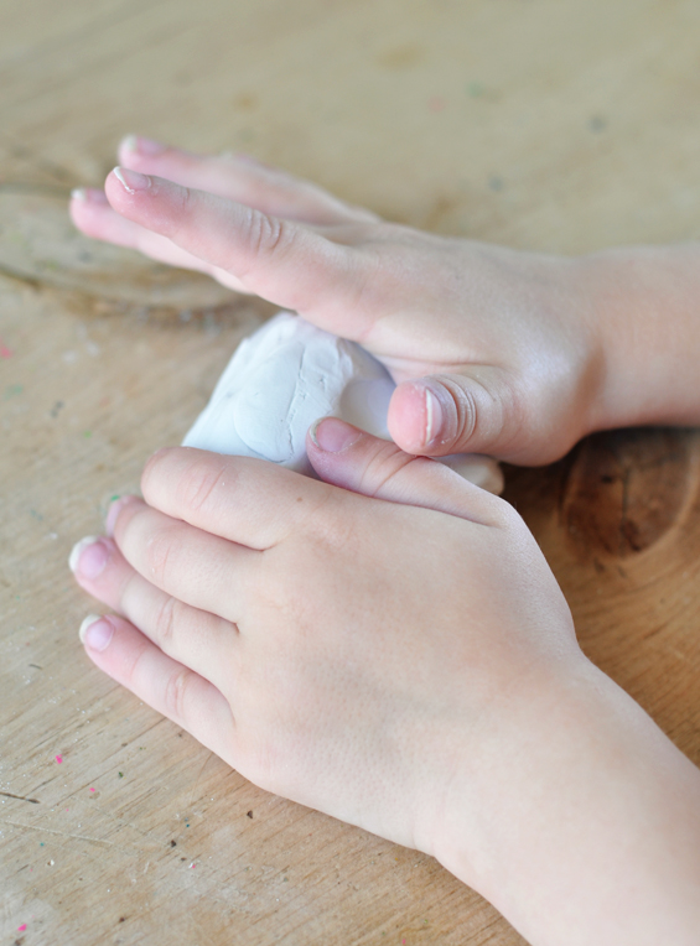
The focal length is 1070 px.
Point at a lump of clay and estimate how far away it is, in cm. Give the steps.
Position in the image: (304, 396)
Edges: (217, 384), (494, 461)
Apparent size = √((494 - 217)² + (461 - 384)²) = 288 px
True size ≈ 6.8 cm
Distance = focal length × true size / apparent size = 1070 × 6.8 / 288 = 25.3 cm
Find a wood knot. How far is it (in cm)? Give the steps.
Position in the image: (626, 489)
Edges: (573, 541), (686, 431)
Apparent size = √((686 - 573)² + (541 - 431)²) = 158 px
True size ≈ 4.1 cm
Distance = focal length × true size / apparent size = 1070 × 4.1 / 158 = 27.8 cm
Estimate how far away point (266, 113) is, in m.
0.353
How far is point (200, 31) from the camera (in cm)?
37.0
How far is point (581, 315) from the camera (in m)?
0.266
